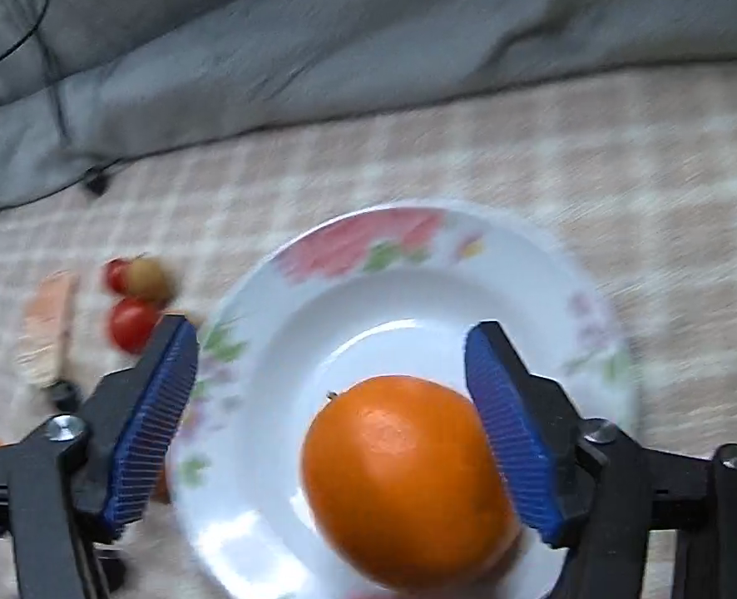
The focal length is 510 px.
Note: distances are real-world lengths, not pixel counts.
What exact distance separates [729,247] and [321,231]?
0.594 feet

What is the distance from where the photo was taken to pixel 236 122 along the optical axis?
0.312 metres

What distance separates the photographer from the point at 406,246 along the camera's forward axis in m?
0.215

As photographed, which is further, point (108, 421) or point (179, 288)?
point (179, 288)

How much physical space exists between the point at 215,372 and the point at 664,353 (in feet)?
0.612

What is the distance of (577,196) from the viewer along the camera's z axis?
8.56 inches

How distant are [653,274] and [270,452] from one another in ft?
0.577

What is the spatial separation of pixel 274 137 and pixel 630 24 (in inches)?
8.86

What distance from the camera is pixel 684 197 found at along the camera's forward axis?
0.195 metres

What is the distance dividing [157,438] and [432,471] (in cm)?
6.7

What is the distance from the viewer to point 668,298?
184 mm

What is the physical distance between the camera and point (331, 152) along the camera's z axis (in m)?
0.287

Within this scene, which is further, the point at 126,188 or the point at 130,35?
the point at 126,188

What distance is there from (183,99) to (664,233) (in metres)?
0.291

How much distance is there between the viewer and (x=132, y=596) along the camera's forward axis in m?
0.214

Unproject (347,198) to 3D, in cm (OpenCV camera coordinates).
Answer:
(-1.1, -5.4, 27.0)

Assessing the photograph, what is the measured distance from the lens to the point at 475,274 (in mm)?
201

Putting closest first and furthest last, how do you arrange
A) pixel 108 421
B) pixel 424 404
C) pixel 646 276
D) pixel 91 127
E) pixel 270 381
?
1. pixel 108 421
2. pixel 424 404
3. pixel 646 276
4. pixel 270 381
5. pixel 91 127

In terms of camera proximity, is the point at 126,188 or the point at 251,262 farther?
the point at 126,188

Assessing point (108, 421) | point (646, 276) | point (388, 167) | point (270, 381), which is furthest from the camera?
point (388, 167)

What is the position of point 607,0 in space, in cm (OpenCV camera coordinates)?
(12.4, -14.1, 20.4)

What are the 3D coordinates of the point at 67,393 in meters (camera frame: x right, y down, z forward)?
(-0.181, 0.066, 0.274)

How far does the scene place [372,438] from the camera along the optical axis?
0.429 feet
